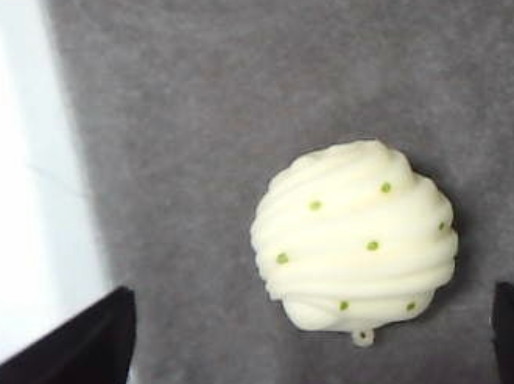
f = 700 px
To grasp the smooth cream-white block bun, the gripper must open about 52 mm.
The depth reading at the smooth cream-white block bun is 185 mm.
